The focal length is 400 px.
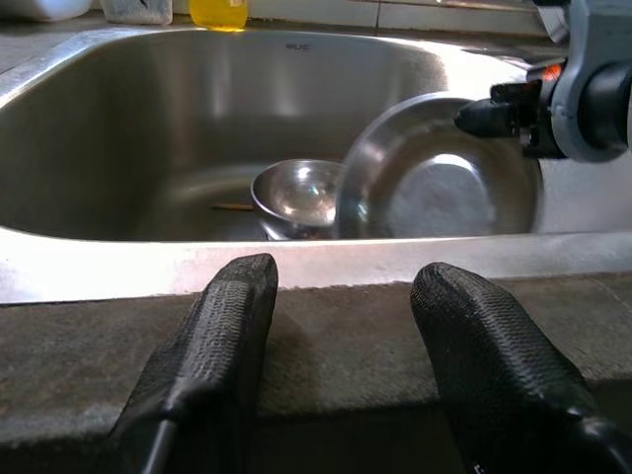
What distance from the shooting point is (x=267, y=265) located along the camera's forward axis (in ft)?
0.298

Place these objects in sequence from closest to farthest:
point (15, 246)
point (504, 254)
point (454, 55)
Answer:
1. point (15, 246)
2. point (504, 254)
3. point (454, 55)

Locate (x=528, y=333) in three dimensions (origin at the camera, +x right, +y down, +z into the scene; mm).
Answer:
(35, 16, 65)

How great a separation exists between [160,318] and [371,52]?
500 mm

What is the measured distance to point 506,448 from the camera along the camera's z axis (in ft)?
0.204

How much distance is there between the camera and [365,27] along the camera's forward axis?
54.7 centimetres

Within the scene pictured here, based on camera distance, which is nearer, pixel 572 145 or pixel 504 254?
pixel 504 254

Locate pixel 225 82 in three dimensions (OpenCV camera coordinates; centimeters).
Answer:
(-11.4, -19.1, 49.3)

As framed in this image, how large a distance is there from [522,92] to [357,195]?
0.125 meters

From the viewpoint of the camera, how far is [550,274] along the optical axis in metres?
0.130

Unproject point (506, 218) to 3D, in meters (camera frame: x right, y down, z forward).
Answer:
(0.130, -0.013, 0.275)

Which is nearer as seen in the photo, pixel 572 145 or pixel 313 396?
pixel 313 396

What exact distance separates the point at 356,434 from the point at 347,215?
0.221 meters

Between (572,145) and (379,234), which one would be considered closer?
(572,145)

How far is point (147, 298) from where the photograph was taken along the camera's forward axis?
0.102 meters

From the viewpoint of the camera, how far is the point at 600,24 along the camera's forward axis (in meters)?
0.209

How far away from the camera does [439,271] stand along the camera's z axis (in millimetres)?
89

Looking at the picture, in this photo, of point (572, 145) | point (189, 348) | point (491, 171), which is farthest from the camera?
point (491, 171)

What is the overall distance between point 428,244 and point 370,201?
0.531 ft

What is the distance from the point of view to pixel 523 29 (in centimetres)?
57.3

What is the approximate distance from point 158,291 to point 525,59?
0.524 metres

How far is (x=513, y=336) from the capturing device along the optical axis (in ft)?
0.212

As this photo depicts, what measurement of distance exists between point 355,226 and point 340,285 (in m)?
0.181
